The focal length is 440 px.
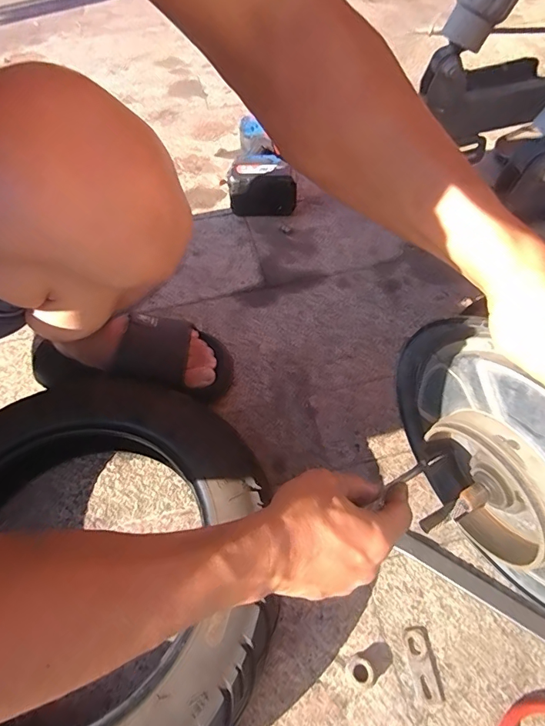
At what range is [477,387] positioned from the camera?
33.5 centimetres

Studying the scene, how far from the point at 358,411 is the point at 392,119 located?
34.8 centimetres

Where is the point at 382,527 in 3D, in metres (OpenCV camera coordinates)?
(0.072, 0.108, 0.289)

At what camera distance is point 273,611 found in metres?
0.37

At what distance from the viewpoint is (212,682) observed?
33.0cm

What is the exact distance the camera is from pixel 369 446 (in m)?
0.52

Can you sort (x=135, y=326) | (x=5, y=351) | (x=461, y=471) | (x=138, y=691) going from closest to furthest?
(x=138, y=691)
(x=461, y=471)
(x=135, y=326)
(x=5, y=351)

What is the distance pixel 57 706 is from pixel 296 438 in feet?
1.08

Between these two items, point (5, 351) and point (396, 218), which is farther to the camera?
point (5, 351)

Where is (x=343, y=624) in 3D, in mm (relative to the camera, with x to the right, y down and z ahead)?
(67, 245, 415)

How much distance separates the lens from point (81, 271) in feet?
0.78

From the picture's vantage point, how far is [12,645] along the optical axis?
0.18 meters

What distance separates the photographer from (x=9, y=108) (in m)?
0.19

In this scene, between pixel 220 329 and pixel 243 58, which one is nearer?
pixel 243 58

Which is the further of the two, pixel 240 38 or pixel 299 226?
pixel 299 226

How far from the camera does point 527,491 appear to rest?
0.29 metres

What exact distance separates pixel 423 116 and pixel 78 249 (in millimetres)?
213

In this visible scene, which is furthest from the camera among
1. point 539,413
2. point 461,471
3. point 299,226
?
point 299,226

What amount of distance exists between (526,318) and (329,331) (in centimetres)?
37.1

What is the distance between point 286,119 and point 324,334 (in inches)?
14.40

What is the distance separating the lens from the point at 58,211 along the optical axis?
20.5 centimetres

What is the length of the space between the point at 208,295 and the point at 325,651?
0.47 metres

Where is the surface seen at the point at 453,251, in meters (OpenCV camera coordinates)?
(0.110, -0.068, 0.270)
